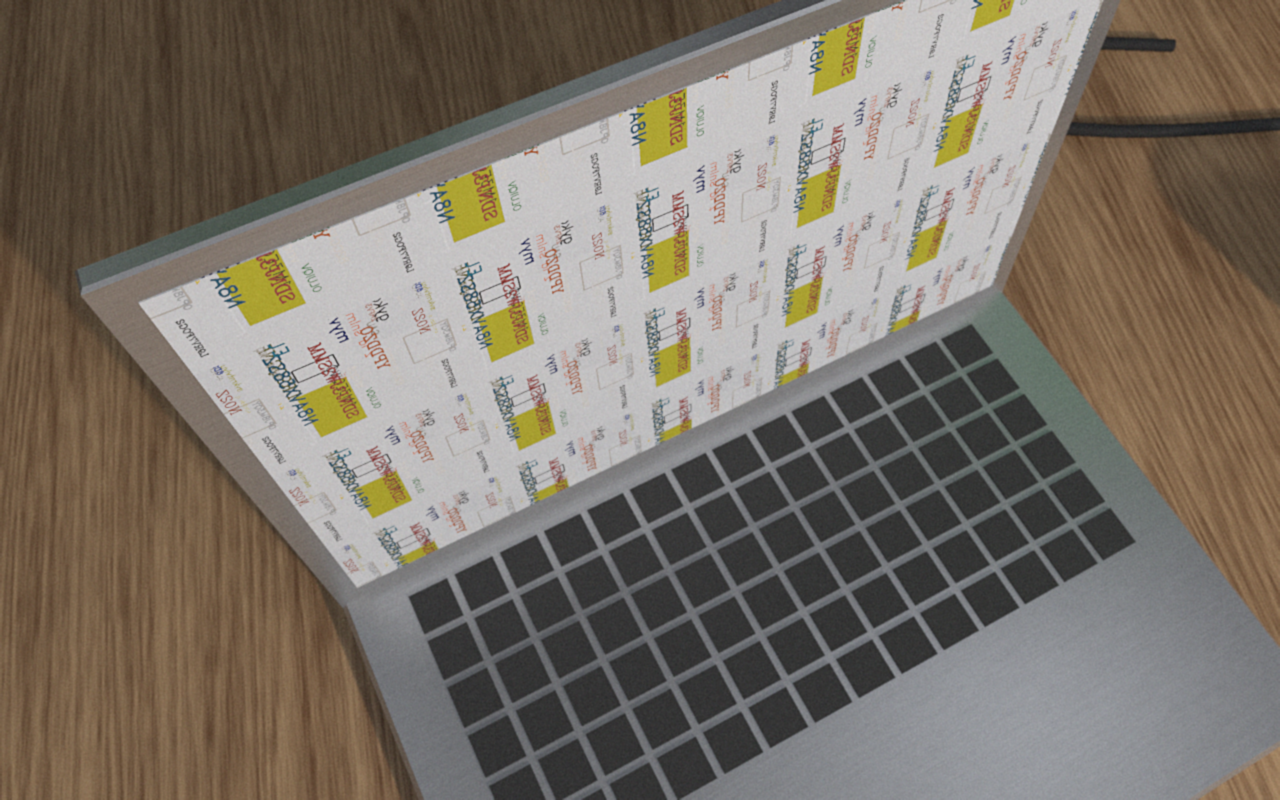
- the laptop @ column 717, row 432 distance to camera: 411 mm
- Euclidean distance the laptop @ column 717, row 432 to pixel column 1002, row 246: 141 mm
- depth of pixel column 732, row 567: 385 mm
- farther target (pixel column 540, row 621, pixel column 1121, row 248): pixel column 1121, row 248
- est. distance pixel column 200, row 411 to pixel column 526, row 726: 167 mm
